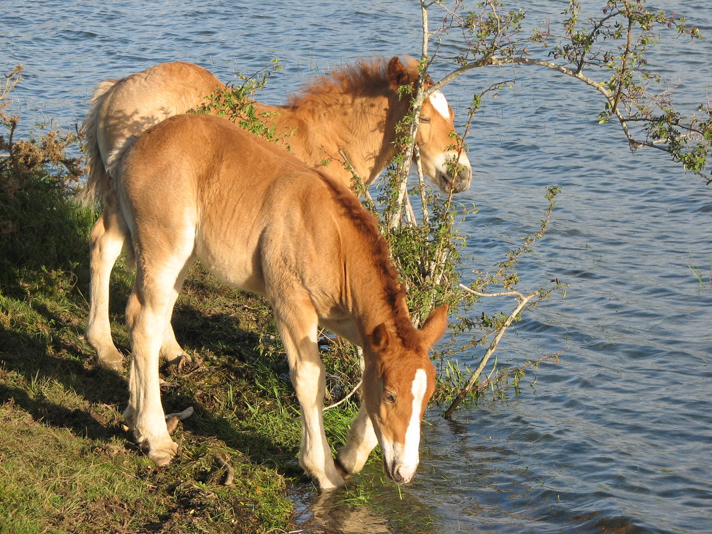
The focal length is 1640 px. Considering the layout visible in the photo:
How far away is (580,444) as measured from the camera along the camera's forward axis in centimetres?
1327

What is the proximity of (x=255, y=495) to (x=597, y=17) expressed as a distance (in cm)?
2404

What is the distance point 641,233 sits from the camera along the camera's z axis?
20937 mm

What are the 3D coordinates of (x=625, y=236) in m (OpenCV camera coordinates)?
(3.44, -0.39, 20.89)

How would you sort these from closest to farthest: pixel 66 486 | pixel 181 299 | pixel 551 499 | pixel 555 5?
pixel 66 486 → pixel 551 499 → pixel 181 299 → pixel 555 5

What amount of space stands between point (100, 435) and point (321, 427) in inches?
60.4

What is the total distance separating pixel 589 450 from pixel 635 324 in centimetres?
431

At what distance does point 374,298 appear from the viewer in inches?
402

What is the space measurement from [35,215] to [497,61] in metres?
5.65

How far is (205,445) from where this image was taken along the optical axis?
37.0 feet

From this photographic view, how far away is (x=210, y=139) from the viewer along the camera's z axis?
37.1 ft

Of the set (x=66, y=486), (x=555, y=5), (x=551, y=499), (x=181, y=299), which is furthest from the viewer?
(x=555, y=5)

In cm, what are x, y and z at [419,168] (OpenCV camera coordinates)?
(59, -91, 1505)

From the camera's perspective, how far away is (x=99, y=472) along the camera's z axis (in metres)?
10.0

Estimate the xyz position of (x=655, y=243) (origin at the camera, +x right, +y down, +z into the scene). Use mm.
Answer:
(3720, -290, 20312)

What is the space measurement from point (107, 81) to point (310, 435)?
5.27m

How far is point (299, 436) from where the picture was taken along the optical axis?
475 inches

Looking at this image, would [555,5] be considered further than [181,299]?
Yes

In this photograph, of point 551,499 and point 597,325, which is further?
point 597,325

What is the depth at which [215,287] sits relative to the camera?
638 inches

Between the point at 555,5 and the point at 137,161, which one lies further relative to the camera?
the point at 555,5

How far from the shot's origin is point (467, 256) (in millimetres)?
20172

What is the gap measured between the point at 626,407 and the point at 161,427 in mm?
5120
